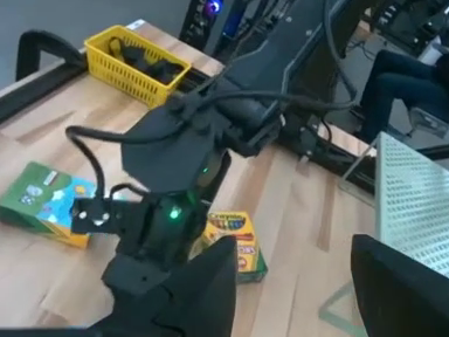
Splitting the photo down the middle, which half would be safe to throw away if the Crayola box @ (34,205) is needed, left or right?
right
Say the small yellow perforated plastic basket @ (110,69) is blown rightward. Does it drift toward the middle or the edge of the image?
the middle
